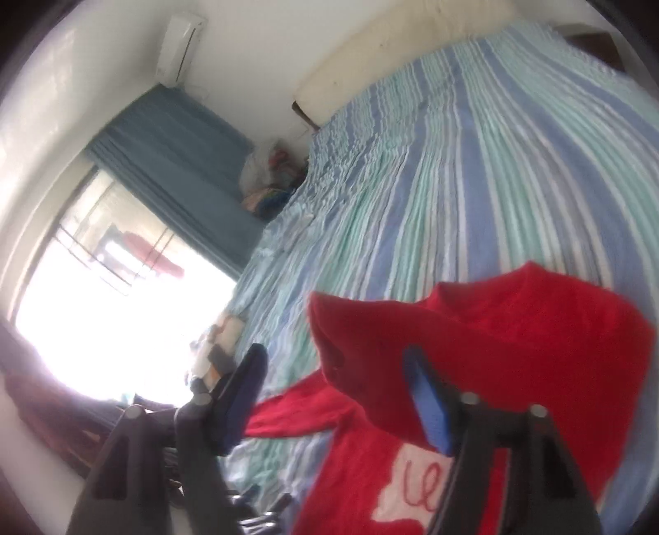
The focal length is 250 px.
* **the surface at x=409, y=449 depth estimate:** 24 cm
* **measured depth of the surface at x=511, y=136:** 37 cm
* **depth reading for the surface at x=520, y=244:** 26 cm
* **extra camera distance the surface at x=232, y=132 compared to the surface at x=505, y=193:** 180 cm
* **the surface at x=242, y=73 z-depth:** 150 cm
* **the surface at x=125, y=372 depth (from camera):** 214 cm
